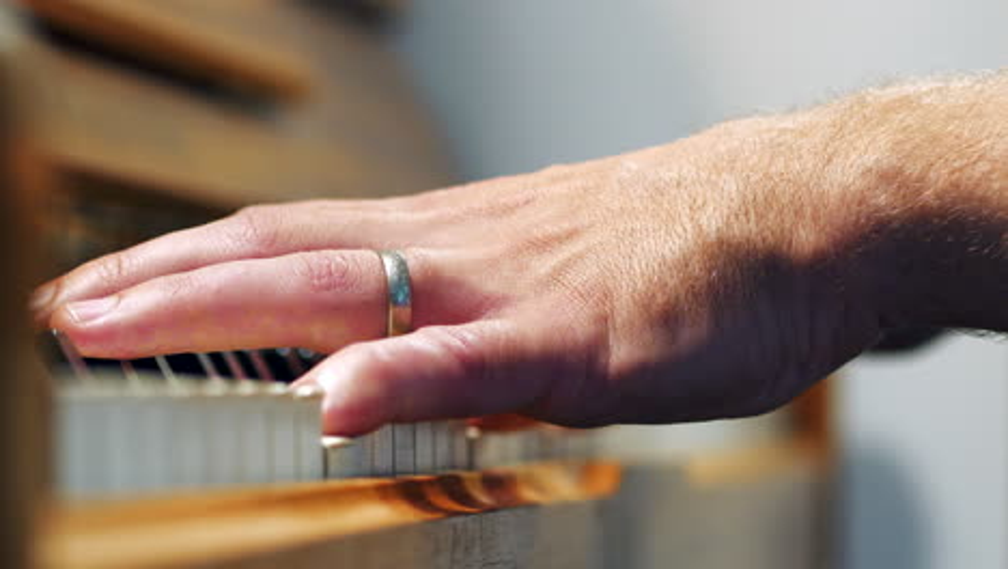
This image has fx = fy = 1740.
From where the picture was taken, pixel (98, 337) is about 40.2 centimeters away.
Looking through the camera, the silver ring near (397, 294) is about 42.1 centimeters away.
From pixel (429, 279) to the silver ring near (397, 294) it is 0.9 centimeters.
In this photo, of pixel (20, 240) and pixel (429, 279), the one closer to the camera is pixel (20, 240).
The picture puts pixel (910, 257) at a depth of 43.9 centimeters.
